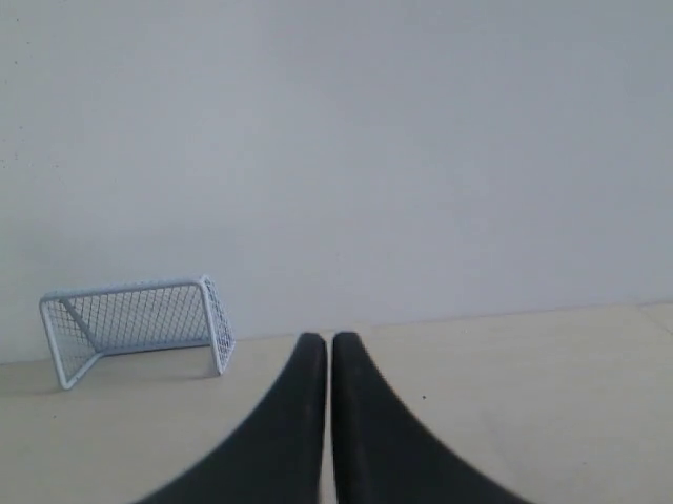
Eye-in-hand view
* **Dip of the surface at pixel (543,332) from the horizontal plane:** 0°
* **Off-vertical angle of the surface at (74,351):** 4°
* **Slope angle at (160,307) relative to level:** 85°
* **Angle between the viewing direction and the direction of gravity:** 72°
